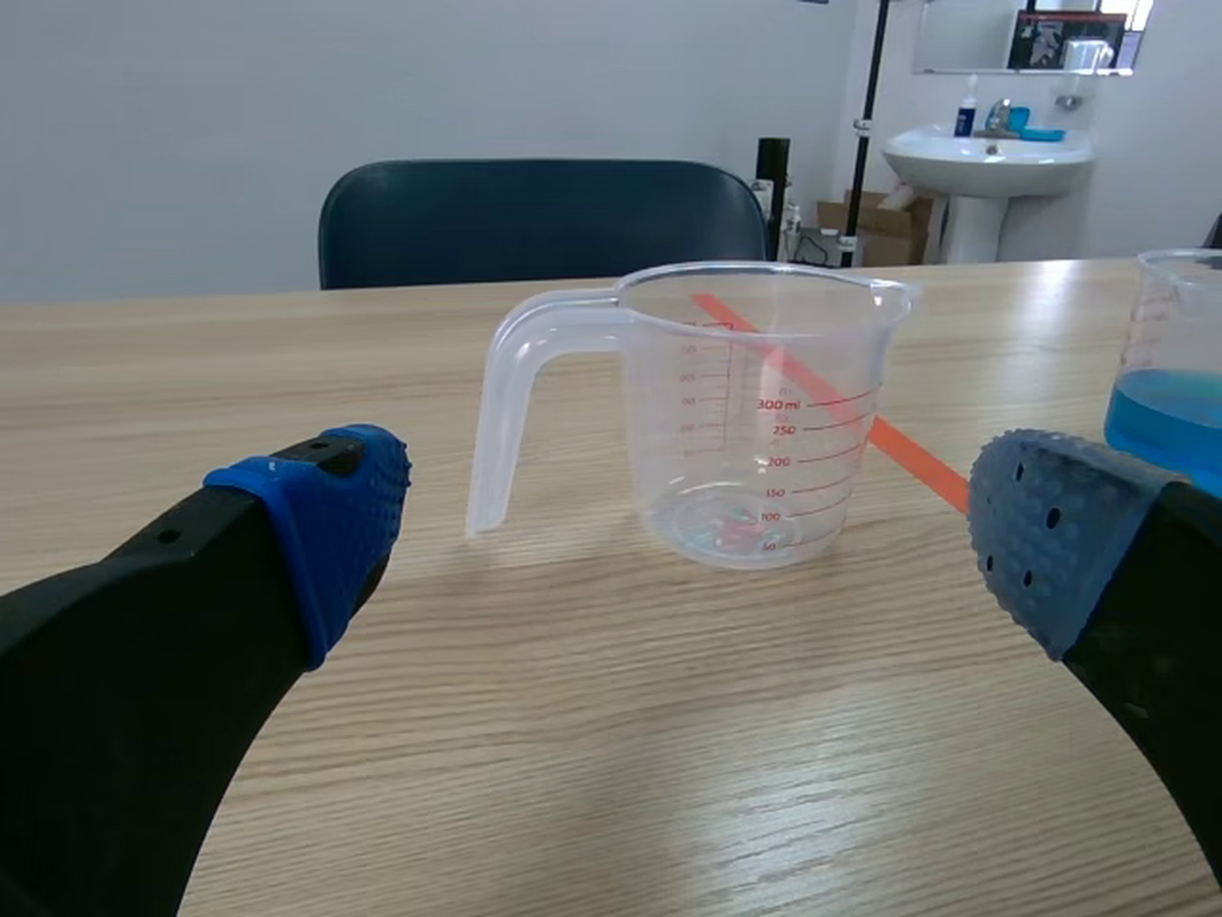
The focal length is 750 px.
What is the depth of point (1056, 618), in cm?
9.3
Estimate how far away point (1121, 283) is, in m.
0.655
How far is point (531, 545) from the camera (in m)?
0.269
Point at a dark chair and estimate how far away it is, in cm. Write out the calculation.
Location: (535, 218)
Edges: (320, 227), (761, 207)
Apparent size = √((761 - 320)² + (227 - 207)²) = 441 px
True size ≈ 43.3 cm
Depth = focal length · true size / apparent size = 750 · 43.3 / 441 = 73.6 cm
